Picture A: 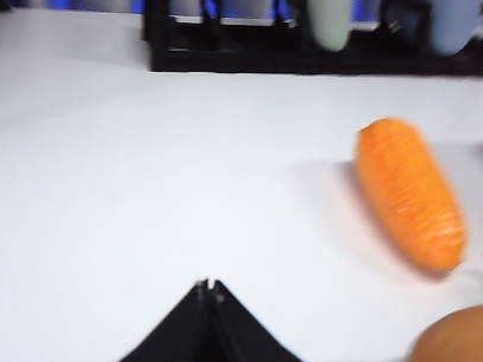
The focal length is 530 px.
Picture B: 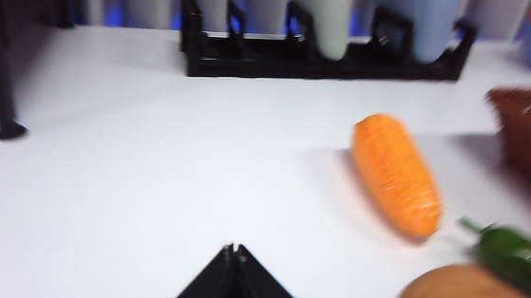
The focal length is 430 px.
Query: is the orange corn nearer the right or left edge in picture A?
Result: right
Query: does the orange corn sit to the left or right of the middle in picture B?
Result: right
